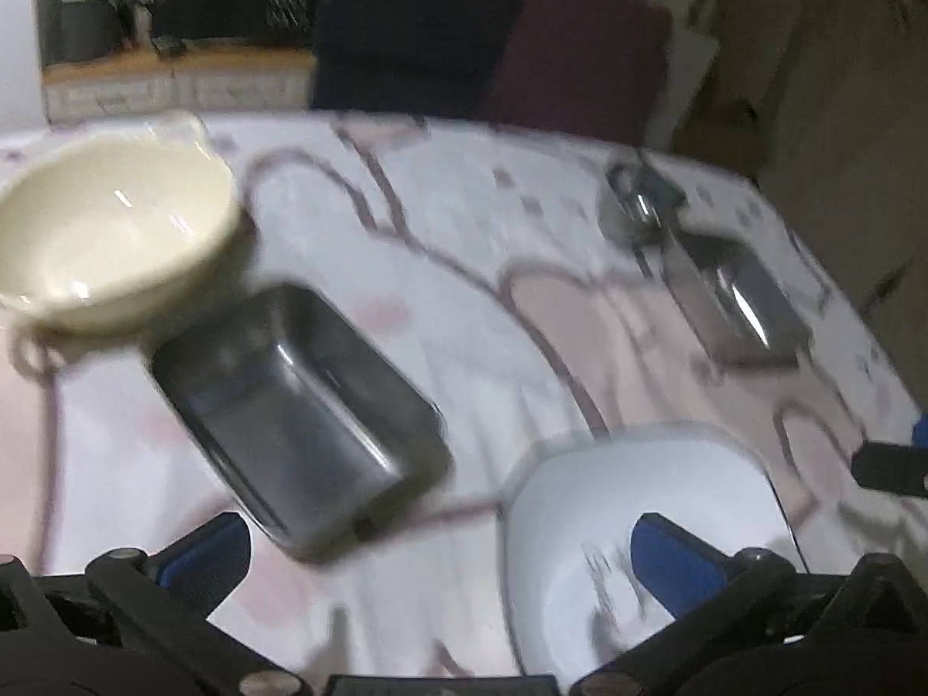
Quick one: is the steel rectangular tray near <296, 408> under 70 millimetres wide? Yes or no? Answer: No.
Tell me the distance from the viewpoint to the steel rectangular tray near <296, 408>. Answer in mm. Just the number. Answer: 319
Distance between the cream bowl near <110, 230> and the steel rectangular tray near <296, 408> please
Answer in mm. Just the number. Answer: 216
